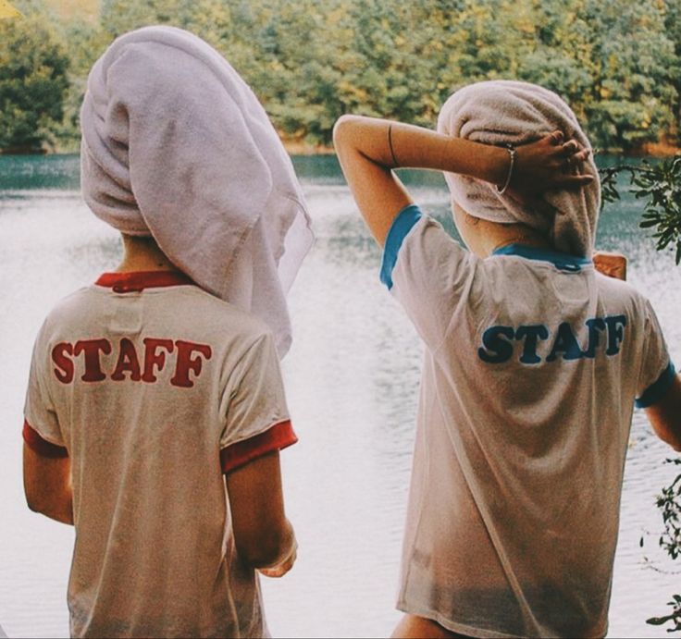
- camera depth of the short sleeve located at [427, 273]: 2.6 meters
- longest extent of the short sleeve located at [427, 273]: 0.2 meters
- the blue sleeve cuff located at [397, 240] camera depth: 2.6 meters
